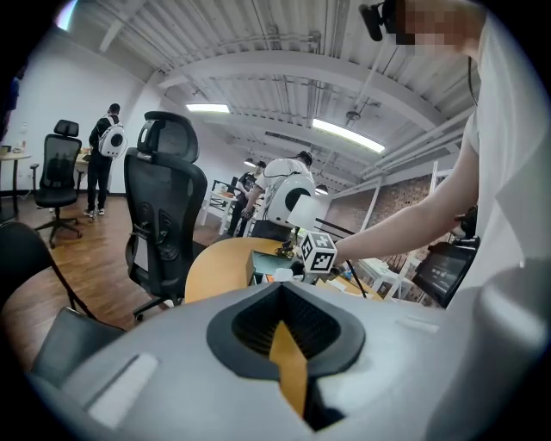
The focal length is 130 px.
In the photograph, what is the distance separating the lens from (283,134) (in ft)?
9.476

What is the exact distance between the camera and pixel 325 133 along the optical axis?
2.614 meters

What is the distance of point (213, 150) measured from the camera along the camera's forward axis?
160.39 inches

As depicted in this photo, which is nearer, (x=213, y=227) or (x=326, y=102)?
(x=326, y=102)

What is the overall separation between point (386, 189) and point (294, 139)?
102.77 inches

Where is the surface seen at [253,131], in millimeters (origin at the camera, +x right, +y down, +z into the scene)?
(-780, -2811, 3652)

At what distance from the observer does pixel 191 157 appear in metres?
0.404

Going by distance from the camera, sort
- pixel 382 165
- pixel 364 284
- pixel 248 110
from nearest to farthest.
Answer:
pixel 364 284
pixel 382 165
pixel 248 110

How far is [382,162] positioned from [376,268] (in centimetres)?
221.6

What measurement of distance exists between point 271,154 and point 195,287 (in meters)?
4.714

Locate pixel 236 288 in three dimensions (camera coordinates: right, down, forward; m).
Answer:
(-0.137, 0.231, 0.388)

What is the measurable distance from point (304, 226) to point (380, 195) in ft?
10.012

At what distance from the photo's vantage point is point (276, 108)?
2.372 m

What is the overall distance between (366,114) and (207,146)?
450.8cm

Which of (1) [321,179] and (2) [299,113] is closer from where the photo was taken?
(2) [299,113]

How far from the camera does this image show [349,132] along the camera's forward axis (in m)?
1.519

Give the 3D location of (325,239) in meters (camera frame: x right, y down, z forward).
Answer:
(0.121, 0.051, 0.321)

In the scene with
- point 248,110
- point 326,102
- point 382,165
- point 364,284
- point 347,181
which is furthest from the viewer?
point 347,181

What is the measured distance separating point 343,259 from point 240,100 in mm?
3635

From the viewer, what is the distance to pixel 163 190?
0.415 metres

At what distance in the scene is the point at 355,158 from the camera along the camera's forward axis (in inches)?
102.07

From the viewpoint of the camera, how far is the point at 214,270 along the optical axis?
429mm

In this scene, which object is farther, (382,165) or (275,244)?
(382,165)
